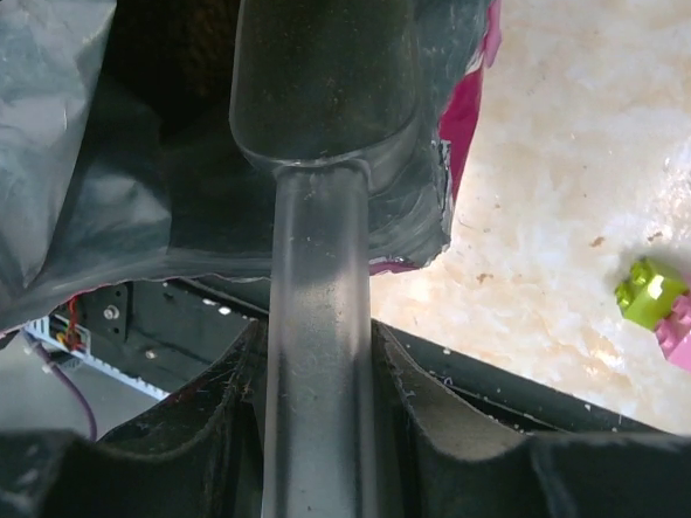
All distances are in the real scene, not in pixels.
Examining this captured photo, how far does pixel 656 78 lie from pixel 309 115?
249 millimetres

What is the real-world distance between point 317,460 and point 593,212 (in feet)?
0.881

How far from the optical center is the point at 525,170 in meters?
0.318

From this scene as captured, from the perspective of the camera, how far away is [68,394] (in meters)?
0.541

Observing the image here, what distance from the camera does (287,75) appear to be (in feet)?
0.402

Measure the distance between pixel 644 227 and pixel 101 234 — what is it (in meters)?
0.295

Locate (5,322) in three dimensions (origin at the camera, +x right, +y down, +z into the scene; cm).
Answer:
(-10.7, 2.0, 15.5)

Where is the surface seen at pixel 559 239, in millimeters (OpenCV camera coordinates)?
(136, -13, 323)

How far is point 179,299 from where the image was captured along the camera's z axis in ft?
1.474

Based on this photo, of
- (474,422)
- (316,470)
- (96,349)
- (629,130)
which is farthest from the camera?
(96,349)

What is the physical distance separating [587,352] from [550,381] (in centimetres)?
3.3

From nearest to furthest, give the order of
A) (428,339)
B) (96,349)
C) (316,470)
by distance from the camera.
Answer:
(316,470)
(428,339)
(96,349)

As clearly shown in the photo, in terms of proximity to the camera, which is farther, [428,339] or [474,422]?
[428,339]

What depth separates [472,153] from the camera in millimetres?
326

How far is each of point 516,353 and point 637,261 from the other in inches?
3.90

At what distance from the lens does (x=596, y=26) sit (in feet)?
0.923

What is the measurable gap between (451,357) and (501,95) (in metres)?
0.187

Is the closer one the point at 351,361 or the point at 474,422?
the point at 474,422

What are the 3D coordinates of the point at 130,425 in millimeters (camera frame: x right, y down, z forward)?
(-32, 25, 75)

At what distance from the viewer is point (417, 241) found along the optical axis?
7.08 inches

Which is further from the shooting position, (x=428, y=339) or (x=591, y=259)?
(x=428, y=339)

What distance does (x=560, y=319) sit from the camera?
0.338m

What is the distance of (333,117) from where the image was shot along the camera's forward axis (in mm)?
120
